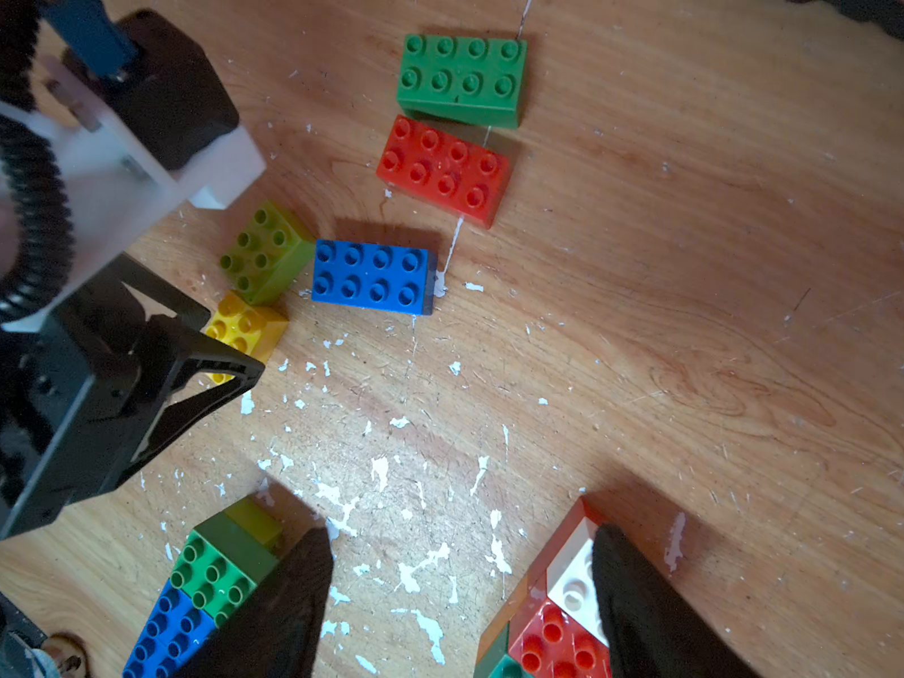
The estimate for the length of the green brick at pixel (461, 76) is 6.2 cm.
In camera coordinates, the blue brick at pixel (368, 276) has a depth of 20.5 cm.
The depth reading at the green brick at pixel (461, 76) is 19.2 cm.
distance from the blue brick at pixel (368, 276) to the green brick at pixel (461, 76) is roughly 10.6 cm
